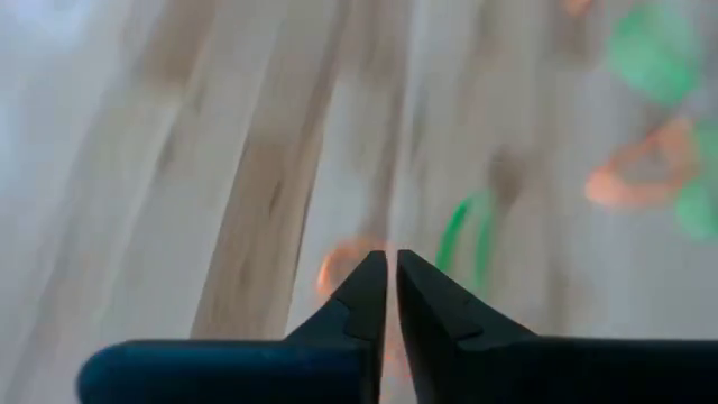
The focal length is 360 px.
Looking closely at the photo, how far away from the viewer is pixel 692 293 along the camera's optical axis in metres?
0.202

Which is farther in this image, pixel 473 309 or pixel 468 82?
pixel 468 82

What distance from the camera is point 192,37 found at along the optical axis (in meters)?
0.233

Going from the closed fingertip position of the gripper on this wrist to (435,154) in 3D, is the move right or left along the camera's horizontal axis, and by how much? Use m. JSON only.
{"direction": "right", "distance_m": 0.035}

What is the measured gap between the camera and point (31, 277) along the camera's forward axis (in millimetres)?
175

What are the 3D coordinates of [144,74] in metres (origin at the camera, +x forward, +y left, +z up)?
(0.220, 0.133, 0.080)

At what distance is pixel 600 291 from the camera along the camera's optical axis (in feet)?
0.649

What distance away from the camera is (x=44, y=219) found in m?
0.185

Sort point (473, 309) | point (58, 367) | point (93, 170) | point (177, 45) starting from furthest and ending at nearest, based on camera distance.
point (177, 45) → point (93, 170) → point (58, 367) → point (473, 309)

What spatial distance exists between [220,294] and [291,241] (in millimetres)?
43

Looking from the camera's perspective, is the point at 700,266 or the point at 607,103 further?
the point at 607,103

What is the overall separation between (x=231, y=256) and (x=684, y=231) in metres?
0.262

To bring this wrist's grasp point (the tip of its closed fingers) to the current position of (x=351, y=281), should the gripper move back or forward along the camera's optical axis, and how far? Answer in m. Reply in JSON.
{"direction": "back", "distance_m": 0.028}

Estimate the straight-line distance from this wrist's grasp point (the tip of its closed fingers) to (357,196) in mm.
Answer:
99

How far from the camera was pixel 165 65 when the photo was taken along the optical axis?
22.4 centimetres

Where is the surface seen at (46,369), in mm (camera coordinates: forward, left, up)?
(162, 142, -74)

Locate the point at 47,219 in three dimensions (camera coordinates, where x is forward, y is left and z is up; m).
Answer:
(0.185, 0.162, -0.007)

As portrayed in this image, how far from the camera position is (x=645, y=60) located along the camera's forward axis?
0.854 feet

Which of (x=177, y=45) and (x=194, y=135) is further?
(x=177, y=45)

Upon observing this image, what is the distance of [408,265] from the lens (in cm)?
9.3

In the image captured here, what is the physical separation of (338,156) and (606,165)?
16.8cm

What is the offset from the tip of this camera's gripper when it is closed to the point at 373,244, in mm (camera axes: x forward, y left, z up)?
(86, 4, -2)

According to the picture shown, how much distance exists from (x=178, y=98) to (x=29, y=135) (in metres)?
0.081

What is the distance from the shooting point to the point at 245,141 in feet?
0.690

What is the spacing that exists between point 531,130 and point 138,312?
0.244 metres

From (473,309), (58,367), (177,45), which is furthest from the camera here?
(177,45)

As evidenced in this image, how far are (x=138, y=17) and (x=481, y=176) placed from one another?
0.242 metres
